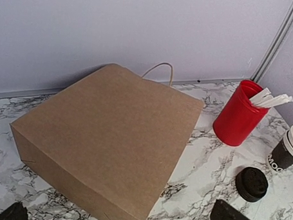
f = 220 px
What side-to-side motion aligns the claw with the bag at pixel column 107, row 138, in inches?
left by 0.7
Ignoring left-right and up-down, how far ahead of the fingers along the gripper's pointing direction is the bag at pixel column 107, row 138, in inches?
9.3
